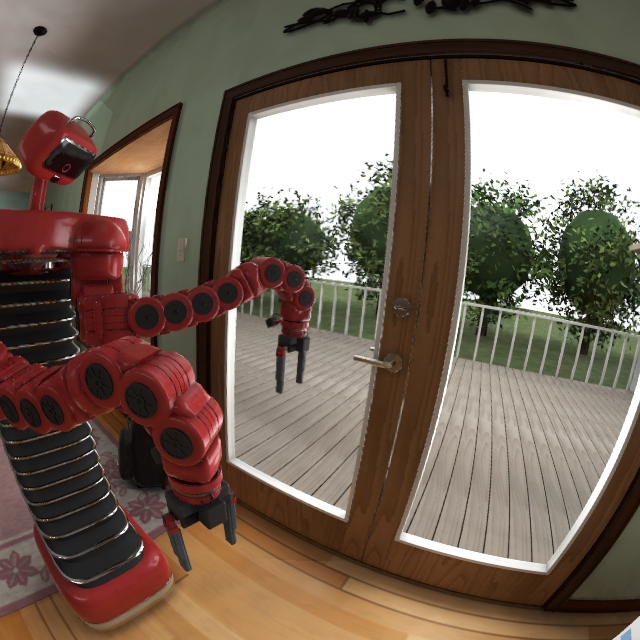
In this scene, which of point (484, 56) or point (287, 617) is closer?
point (484, 56)

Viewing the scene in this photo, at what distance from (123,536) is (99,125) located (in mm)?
3391

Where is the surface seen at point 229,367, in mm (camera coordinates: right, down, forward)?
(-396, 208, 1292)

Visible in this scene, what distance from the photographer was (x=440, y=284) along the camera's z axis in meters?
0.818

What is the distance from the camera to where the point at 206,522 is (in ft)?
0.986

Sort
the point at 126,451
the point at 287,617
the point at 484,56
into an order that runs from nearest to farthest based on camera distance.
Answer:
1. the point at 484,56
2. the point at 287,617
3. the point at 126,451

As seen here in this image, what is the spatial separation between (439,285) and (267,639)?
4.341ft

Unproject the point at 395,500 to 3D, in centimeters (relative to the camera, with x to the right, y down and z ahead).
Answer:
(27.0, 64.6, 94.5)

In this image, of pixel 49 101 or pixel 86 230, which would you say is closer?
pixel 86 230

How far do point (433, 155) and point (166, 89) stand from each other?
1803 millimetres

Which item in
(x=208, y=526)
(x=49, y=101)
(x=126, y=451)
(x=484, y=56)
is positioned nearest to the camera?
(x=208, y=526)

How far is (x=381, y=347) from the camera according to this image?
3.040 feet

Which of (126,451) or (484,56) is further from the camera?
(126,451)

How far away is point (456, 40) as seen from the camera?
631mm

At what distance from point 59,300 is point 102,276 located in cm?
21.2

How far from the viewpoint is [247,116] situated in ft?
3.624

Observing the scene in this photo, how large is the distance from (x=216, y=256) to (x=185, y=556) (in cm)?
114.9

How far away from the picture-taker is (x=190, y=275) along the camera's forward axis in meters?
1.352

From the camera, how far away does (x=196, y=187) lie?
129.0 cm

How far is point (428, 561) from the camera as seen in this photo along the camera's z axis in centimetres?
89.0

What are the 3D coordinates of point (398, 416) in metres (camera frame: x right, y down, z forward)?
(0.249, 0.306, 0.918)

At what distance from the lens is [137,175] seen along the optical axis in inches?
94.85

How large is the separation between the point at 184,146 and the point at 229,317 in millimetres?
968
